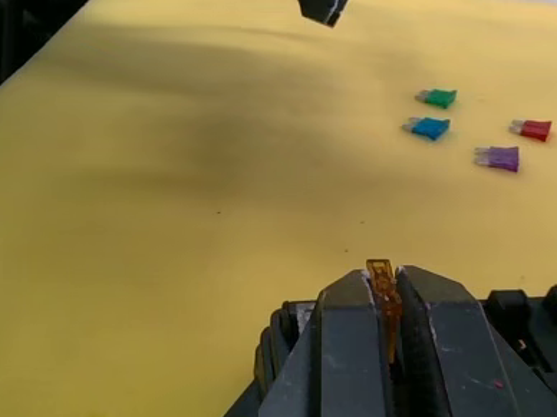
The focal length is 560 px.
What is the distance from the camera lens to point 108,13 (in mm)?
367

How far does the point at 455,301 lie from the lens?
3.34 inches

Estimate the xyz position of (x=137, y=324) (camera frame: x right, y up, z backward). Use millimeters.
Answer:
(-36, -29, -147)

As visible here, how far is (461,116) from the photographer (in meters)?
0.266

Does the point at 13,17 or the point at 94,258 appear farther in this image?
the point at 13,17

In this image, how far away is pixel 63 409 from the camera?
0.414 ft

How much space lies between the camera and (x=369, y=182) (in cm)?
21.2

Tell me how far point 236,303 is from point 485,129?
0.529 feet

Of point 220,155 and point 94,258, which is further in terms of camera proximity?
point 220,155

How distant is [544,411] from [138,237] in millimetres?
138

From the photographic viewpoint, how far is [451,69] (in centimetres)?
31.9

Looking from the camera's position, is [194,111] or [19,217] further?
[194,111]

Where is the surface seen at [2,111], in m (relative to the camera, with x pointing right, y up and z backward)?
(-0.112, 0.040, -0.244)

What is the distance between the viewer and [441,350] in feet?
0.224

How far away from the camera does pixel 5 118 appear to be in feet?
0.785

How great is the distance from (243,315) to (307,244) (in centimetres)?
3.7

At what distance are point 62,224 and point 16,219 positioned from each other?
0.014 metres

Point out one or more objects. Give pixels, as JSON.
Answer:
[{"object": "orange fuse", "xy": [381, 285]}]
